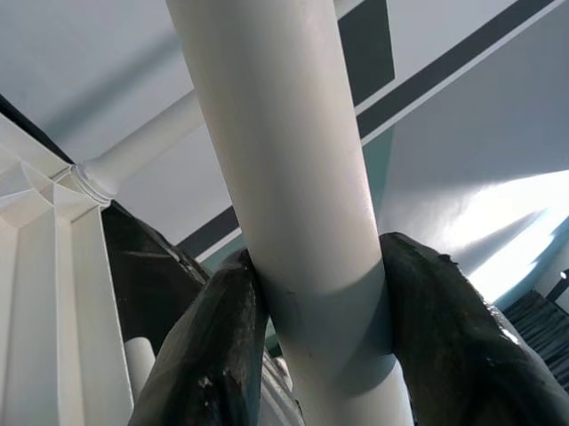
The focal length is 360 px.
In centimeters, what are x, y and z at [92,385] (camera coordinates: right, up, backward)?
(-11.8, -10.4, -21.1)

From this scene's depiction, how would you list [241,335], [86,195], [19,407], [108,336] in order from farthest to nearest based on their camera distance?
[86,195] → [108,336] → [19,407] → [241,335]

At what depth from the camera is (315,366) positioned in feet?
0.275

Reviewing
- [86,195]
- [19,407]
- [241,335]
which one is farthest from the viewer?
[86,195]

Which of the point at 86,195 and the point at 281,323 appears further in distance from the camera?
the point at 86,195

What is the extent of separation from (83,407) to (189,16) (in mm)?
218

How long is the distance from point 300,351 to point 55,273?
0.742 feet

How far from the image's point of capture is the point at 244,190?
0.248 feet

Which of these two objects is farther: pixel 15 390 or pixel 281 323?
pixel 15 390

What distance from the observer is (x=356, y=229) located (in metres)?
0.077

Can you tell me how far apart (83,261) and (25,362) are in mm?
108

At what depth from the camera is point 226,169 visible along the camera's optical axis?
0.078m

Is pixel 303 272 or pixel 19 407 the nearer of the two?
pixel 303 272

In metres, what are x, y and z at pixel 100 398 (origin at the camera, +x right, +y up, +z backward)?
(-0.111, -0.110, -0.208)

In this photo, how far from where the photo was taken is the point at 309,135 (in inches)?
2.75

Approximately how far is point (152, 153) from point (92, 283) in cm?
14.0

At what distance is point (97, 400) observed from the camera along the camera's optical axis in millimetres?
206

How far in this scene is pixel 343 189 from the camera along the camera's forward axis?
0.074 meters

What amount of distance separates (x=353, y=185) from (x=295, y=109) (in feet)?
0.066

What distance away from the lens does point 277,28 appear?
0.213 feet

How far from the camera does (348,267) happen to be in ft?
0.248

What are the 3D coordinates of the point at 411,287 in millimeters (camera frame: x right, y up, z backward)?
(25, -15, -73)
